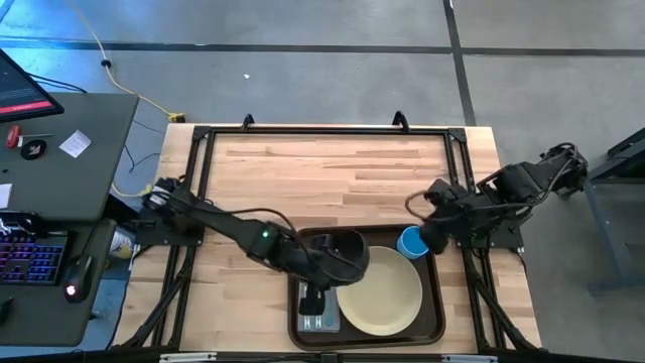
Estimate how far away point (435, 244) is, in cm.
64.3
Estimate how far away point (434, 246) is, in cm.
64.6
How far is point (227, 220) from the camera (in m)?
0.613
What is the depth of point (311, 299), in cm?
66.9
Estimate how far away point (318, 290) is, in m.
0.701
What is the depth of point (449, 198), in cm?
66.4
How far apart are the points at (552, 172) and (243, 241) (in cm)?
58.5
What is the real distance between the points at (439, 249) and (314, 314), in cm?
28.5
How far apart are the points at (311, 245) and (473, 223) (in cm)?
35.7
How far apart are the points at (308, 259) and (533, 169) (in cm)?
43.2
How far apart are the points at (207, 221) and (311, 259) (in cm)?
21.2
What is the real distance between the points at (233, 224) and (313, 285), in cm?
22.7
